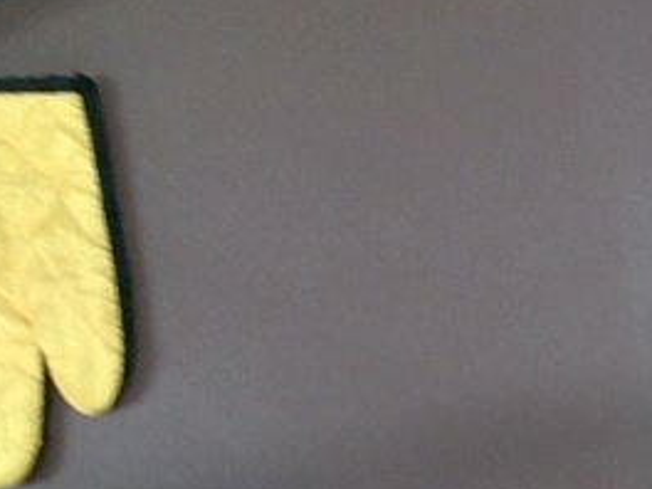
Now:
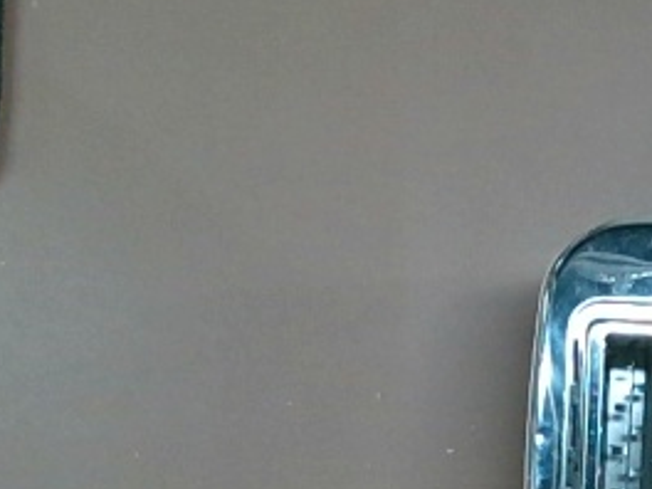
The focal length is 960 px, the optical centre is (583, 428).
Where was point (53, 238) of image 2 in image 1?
[225, 437]
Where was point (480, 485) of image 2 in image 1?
out of view
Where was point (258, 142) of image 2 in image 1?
[439, 272]
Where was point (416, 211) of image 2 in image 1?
[650, 317]
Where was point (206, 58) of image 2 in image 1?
[356, 182]
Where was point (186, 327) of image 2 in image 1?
out of view
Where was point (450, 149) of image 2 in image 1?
out of view
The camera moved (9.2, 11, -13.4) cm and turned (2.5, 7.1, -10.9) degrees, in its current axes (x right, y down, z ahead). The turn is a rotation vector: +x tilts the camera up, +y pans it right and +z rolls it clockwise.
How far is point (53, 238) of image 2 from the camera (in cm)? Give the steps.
In image 1: (225, 437)
Lens distortion: too large to triangulate
Estimated depth ≈ 63.3 cm
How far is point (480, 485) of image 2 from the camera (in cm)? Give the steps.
In image 1: out of view, so can't triangulate
Estimated depth ≈ 64.3 cm
